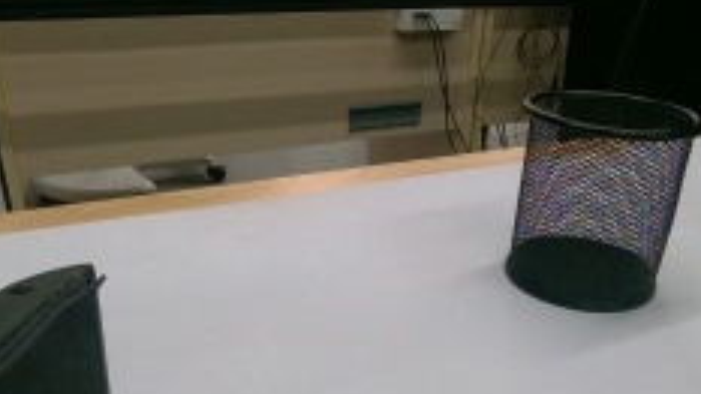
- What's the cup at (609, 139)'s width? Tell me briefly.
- Probably around 75 mm.
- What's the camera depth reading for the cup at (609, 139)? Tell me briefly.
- 303 mm, roughly.
